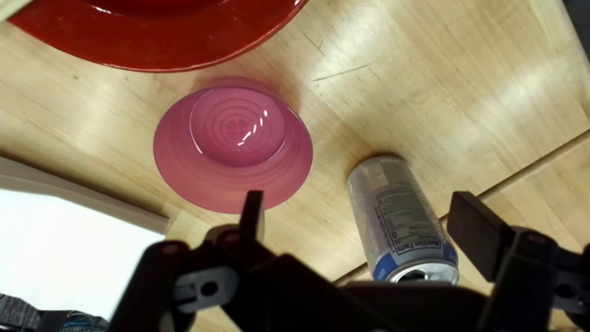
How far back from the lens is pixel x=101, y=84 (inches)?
10.4 inches from the camera.
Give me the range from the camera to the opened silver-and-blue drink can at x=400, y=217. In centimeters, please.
Looks like 25.6 centimeters.
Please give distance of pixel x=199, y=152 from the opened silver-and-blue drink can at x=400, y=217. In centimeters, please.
approx 17.9 centimeters
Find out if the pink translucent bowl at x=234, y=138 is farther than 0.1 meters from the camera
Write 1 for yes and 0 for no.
1
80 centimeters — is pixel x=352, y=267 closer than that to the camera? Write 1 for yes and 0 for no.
1
